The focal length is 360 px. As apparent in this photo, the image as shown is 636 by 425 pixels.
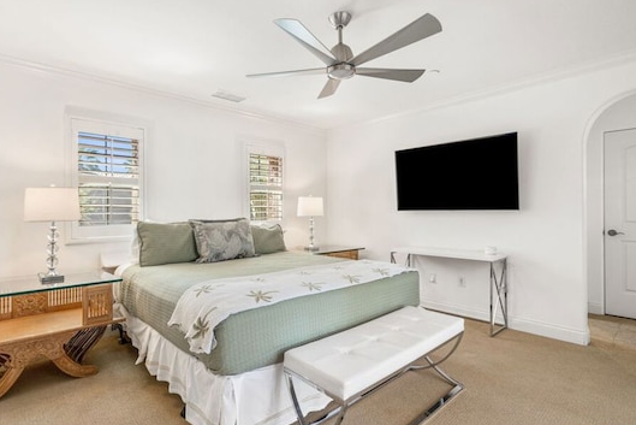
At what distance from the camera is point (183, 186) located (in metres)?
3.80

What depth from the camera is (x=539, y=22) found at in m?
2.48

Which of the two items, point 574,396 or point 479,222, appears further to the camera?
point 479,222

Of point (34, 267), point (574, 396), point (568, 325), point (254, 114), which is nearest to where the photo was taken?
point (574, 396)

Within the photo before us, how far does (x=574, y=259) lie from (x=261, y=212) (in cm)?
328

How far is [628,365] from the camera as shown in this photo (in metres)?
2.88

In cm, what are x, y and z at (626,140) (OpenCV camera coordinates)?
(329, -77, 407)

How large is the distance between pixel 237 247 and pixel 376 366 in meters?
2.00

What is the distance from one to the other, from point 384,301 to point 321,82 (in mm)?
2166

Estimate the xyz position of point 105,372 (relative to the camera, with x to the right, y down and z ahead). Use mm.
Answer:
(-1571, 1177, 2518)

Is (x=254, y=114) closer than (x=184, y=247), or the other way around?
(x=184, y=247)

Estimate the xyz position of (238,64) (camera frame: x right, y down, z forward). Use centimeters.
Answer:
(-68, -126, 300)

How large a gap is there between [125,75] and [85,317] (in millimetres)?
2130

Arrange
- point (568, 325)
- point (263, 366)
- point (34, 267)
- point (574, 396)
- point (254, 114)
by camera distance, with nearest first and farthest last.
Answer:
point (263, 366) → point (574, 396) → point (34, 267) → point (568, 325) → point (254, 114)

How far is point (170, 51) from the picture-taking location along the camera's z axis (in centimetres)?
271

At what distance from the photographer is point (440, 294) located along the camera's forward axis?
169 inches

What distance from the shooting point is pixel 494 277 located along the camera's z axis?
3.77 meters

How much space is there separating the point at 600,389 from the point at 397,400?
1.37 metres

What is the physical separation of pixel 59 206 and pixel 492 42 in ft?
11.3

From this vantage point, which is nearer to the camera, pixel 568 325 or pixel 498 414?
pixel 498 414

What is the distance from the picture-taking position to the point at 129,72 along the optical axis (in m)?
3.09

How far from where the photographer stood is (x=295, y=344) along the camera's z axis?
6.46ft

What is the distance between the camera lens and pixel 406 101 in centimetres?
415
